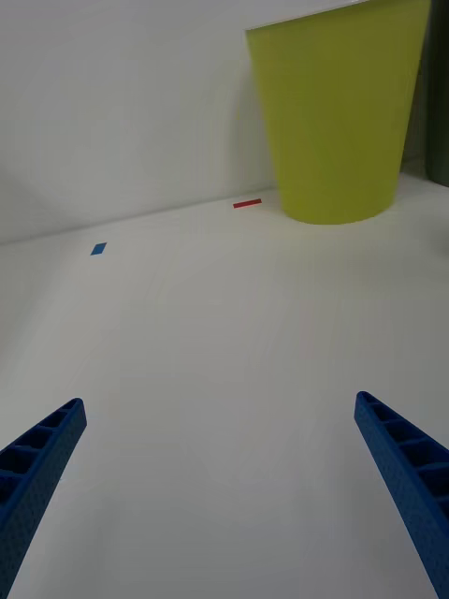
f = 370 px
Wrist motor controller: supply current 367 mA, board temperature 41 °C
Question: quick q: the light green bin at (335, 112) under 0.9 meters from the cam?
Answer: Yes.

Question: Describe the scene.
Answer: Two blue gripper fingers reach in over a mostly empty white surface. A yellow-green bin stands near the back by a white wall, with part of a dark gray-green object at the right edge. A small blue piece and a small red piece lie on the surface.

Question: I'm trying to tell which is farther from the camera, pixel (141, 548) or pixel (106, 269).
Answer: pixel (106, 269)

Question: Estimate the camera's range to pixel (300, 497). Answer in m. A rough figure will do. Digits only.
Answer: 0.21

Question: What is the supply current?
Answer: 367 mA

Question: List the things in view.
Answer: There is a yellow-green bin, part of a dark gray-green object, a small blue piece, a small red piece and two blue gripper fingers.

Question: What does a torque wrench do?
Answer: It tightens a bolt or nut to a chosen torque.

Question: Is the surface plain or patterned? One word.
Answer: Plain

